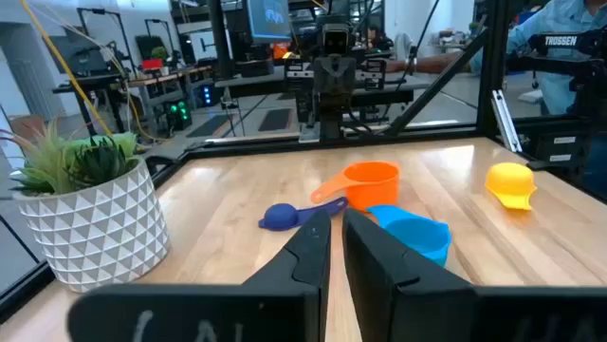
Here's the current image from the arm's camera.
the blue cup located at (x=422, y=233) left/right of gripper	right
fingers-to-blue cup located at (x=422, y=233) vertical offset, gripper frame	down: 0.126 m
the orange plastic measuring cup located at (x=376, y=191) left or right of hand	right
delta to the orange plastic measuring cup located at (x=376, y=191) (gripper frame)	right: 0.087 m; down: 0.114 m; forward: 0.300 m
